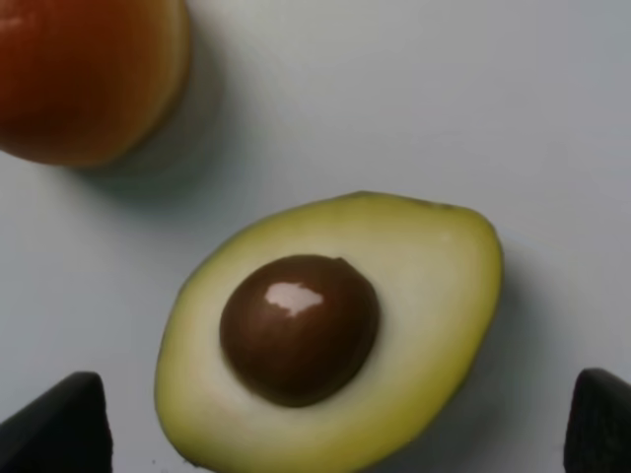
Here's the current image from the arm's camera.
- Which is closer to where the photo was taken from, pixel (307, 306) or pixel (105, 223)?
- Pixel (307, 306).
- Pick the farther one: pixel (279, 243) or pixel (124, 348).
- Pixel (124, 348).
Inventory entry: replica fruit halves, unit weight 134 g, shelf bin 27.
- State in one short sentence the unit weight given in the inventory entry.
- The unit weight is 134 g.
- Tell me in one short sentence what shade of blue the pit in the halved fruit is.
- The pit isn't blue; it is dark brown.
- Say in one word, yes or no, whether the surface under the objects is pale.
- Yes
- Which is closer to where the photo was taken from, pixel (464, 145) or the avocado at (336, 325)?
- The avocado at (336, 325).
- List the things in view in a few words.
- Avocado half, round reddish-orange object, black gripper tips, pale surface
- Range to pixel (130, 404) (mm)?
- 207 millimeters.
